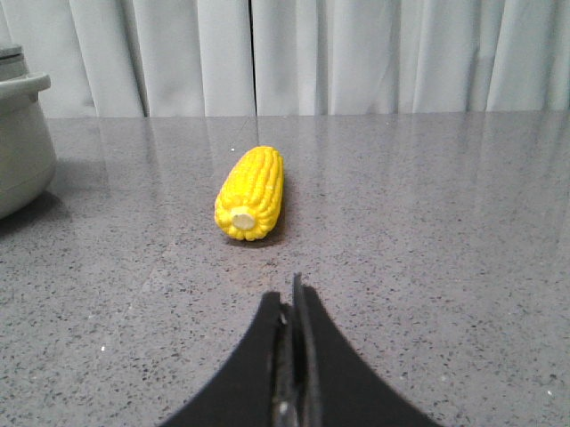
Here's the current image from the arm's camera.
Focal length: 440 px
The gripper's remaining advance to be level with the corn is 20.8 centimeters.
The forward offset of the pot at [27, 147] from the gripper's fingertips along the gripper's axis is 27.6 centimeters.
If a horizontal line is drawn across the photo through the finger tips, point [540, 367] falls below it.
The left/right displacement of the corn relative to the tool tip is 3.0 centimeters to the left.
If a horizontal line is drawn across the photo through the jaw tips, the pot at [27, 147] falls above it.
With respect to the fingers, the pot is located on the left.
